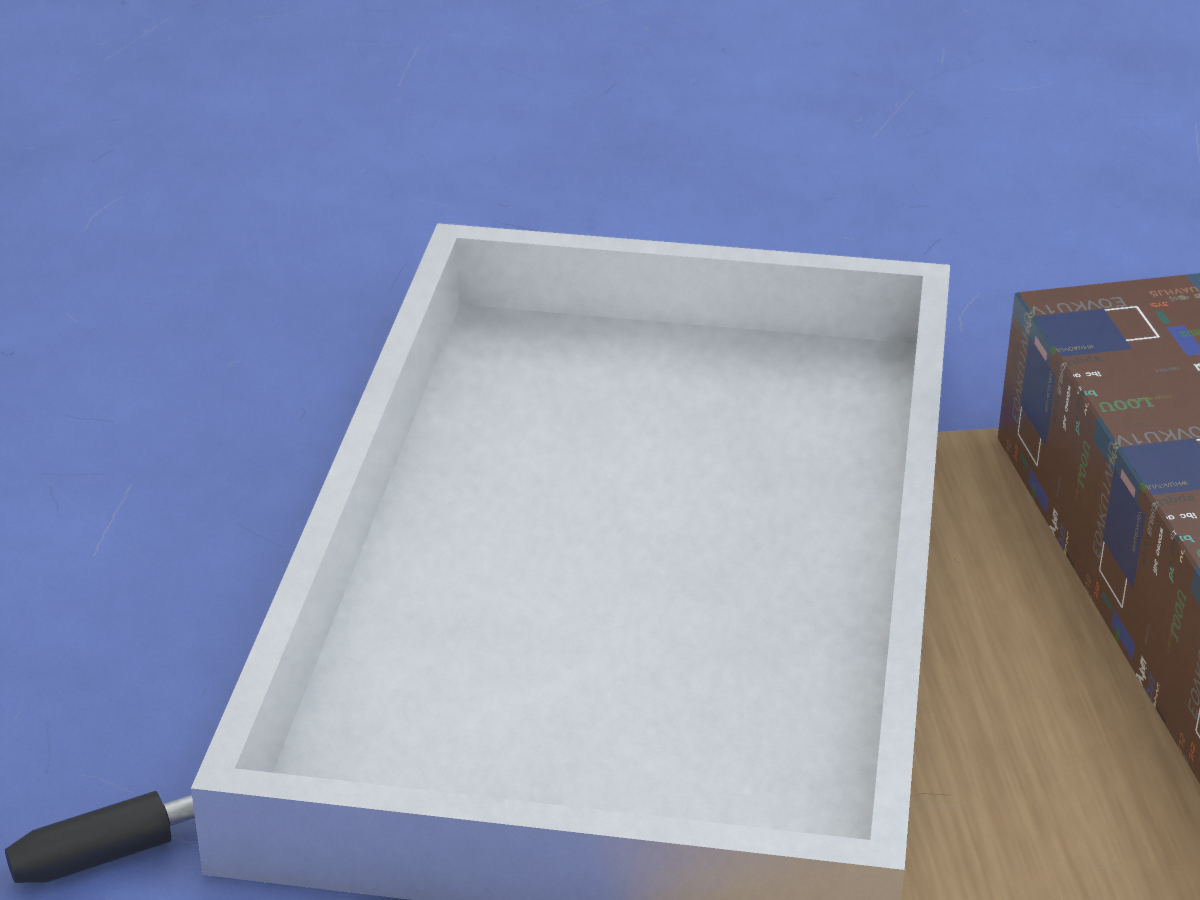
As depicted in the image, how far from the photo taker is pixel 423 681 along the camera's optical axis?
0.590 m

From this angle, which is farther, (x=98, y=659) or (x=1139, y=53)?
(x=1139, y=53)

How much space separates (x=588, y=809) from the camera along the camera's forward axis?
0.519 metres

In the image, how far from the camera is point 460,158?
82.5 centimetres

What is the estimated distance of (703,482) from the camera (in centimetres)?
66.0

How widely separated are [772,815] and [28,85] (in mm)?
464

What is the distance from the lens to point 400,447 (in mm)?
671

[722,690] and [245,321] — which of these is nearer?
[722,690]

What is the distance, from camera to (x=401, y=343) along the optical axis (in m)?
0.674

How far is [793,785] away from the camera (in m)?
0.560

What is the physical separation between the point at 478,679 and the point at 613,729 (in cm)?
3.9

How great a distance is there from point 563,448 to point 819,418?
76 millimetres

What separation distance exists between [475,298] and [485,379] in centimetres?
4.2

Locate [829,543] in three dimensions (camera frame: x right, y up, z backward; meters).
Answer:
(0.062, -0.025, -0.637)

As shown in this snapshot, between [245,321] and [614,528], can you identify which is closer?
[614,528]

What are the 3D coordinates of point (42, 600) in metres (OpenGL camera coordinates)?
(-0.148, -0.040, -0.623)

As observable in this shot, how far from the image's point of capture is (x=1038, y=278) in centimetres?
75.8

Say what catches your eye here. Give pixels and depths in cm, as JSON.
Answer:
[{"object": "tray", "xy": [604, 587], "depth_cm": 62.1}]
